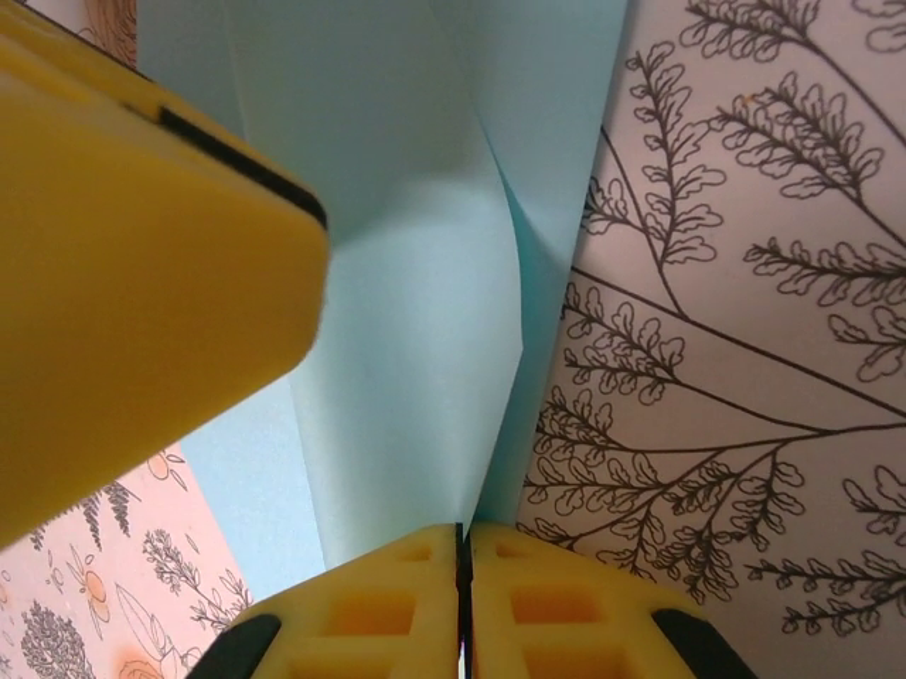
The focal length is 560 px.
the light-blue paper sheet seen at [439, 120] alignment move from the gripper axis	Left: 4 millimeters and up: 67 millimeters.
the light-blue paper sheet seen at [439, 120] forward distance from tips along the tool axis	16 millimeters.
